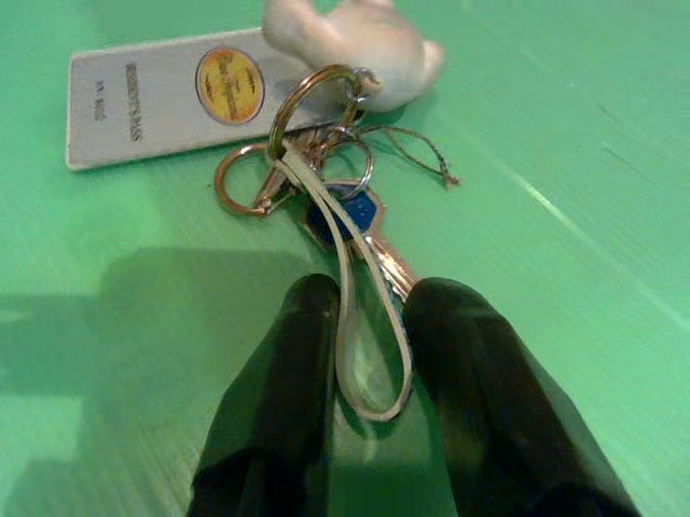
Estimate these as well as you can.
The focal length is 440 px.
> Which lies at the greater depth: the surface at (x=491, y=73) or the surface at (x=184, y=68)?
The surface at (x=491, y=73)
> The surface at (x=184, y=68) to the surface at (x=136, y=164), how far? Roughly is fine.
34 mm
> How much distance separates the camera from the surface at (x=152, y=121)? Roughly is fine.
119 mm
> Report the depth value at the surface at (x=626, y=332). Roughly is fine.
111 mm
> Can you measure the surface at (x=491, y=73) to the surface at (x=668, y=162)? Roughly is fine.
64 mm
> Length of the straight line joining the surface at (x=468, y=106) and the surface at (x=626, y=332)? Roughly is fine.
81 mm
